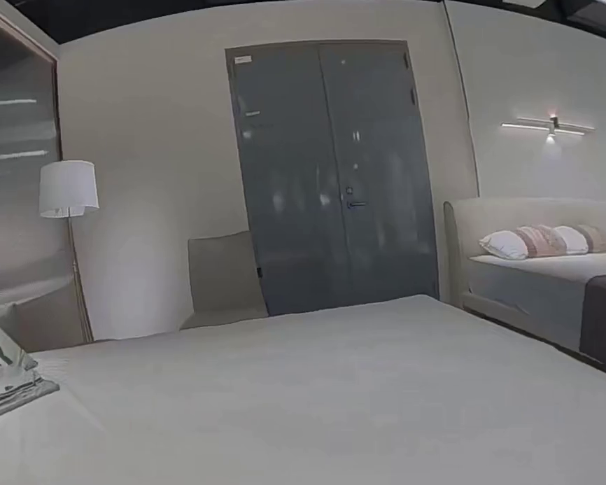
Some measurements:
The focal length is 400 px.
The distance from the camera to the spot at (189, 32) is 2.88 meters.
The distance from the camera to the spot at (358, 40) is 3.02 meters.
The distance from the camera to the spot at (157, 244) is 2.84 meters.
The distance from the camera to the spot at (596, 146) is 3.24 meters.
